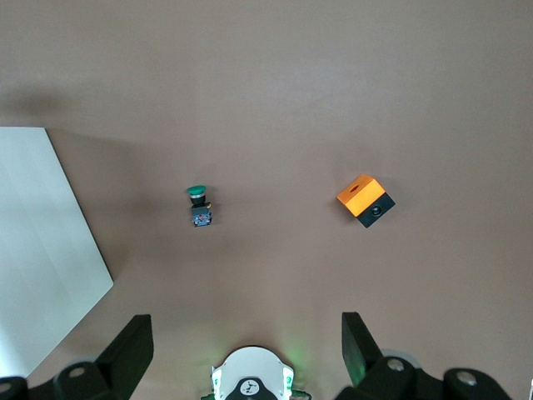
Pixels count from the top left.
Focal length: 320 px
estimated width of the orange square block: 2.8 inches
